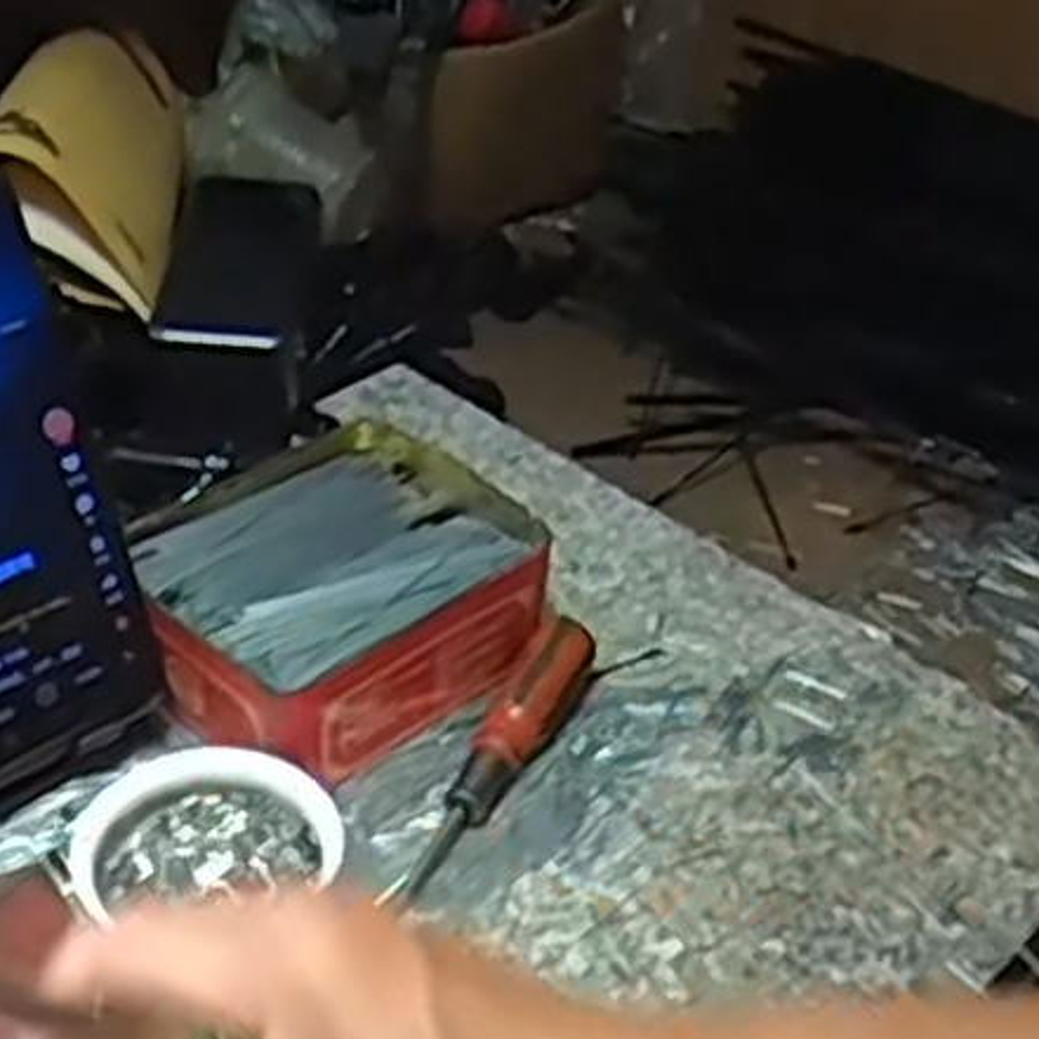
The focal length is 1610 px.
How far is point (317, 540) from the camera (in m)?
0.51
